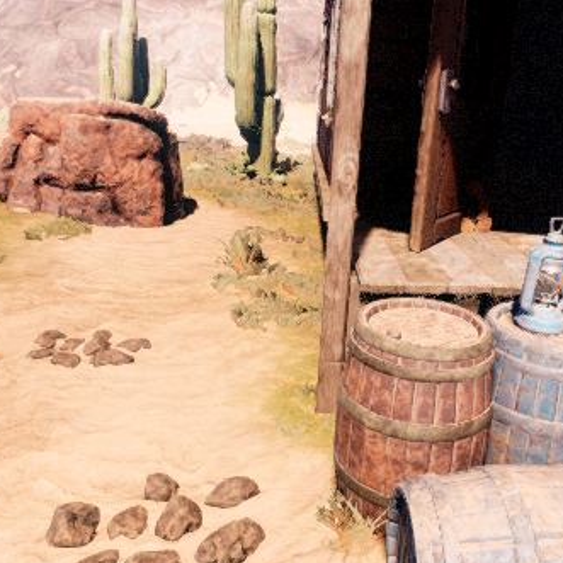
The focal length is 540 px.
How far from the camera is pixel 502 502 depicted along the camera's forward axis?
178 centimetres

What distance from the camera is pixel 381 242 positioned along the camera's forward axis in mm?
3831

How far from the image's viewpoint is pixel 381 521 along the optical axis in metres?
2.36

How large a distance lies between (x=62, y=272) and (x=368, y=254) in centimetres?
343

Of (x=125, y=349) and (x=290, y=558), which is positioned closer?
(x=290, y=558)

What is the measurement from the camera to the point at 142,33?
3230 cm

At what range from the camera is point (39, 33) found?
114 feet

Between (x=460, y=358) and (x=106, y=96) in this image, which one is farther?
(x=106, y=96)

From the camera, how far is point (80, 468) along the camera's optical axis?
2.89 meters

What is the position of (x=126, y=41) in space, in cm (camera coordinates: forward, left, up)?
(1235, 324, 525)

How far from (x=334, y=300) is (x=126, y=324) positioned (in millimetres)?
2042

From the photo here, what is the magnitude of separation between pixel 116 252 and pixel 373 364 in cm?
464

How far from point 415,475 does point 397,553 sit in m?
0.30

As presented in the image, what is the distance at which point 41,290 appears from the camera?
17.1ft

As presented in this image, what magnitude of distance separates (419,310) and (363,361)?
0.50 metres

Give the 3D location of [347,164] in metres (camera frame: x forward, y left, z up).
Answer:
(2.88, -0.37, 0.64)

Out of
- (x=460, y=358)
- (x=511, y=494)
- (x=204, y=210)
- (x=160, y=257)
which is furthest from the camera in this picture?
(x=204, y=210)

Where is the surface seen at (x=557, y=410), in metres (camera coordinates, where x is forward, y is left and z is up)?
(2.15, -1.16, -0.54)

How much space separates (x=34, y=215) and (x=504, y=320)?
20.3ft

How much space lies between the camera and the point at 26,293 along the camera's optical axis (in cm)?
522

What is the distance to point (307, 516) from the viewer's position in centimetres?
254

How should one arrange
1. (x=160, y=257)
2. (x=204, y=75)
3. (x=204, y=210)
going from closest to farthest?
(x=160, y=257) → (x=204, y=210) → (x=204, y=75)

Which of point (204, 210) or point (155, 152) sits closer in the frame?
point (155, 152)
